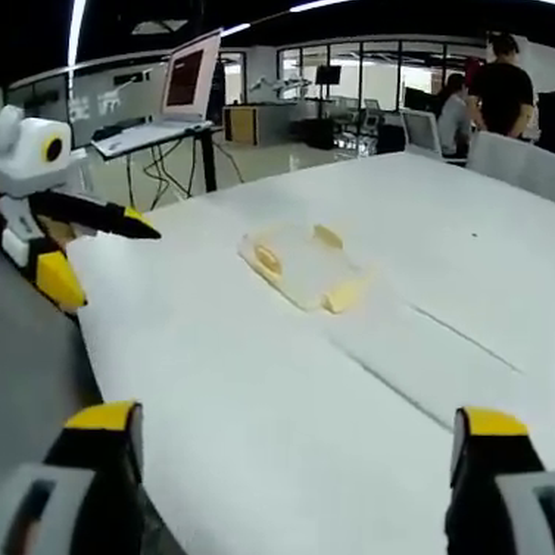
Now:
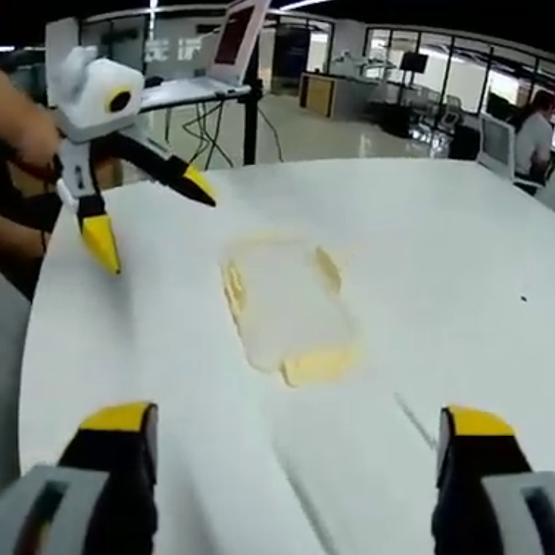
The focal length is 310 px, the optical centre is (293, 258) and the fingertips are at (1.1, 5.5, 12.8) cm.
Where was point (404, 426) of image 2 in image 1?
[425, 321]
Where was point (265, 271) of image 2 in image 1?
[286, 246]
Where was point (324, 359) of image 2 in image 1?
[351, 292]
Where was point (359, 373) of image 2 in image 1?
[380, 296]
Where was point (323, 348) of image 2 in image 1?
[348, 286]
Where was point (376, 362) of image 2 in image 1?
[388, 288]
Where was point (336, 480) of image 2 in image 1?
[397, 361]
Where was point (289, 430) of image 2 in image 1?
[346, 340]
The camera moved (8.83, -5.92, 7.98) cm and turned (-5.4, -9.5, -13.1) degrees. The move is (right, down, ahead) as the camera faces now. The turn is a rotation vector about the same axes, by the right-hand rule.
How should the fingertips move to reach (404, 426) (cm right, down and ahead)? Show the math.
Same point in image 1: (425, 321)
Lens distortion: too large to triangulate
Depth by eye ≈ 21.0 cm
Right of the camera ≈ 8.8 cm
Down from the camera ≈ 13.4 cm
Offset = (right, down, depth) - fingertips = (8.8, 13.4, 21.0) - (1.1, 5.5, 12.8) = (7.7, 7.9, 8.2) cm
Would the fingertips close on that exact spot? no
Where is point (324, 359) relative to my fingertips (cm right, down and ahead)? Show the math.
Same point in image 1: (351, 292)
Lens distortion: small
Without the rotation = (351, 292) rotated by (5.4, 9.5, 13.1) degrees = (399, 282)
Parallax in y = 282 - 359 = -77 px
Pixels from centre = 282 - 258 = 24 px
Depth = (focal length · move down - pixels from centre · move ahead) / parallax = (310 · (-5.92) - 24 · 7.98) / (-77) = (-1835.2 - 191.52) / (-77) = -2026.72 / (-77) = 26.3 cm
Right of the camera ≈ 2.8 cm
Down from the camera ≈ 9.0 cm
Offset = (right, down, depth) - fingertips = (2.8, 9.0, 26.3) - (1.1, 5.5, 12.8) = (1.7, 3.5, 13.5) cm
Would the fingertips close on that exact spot? no
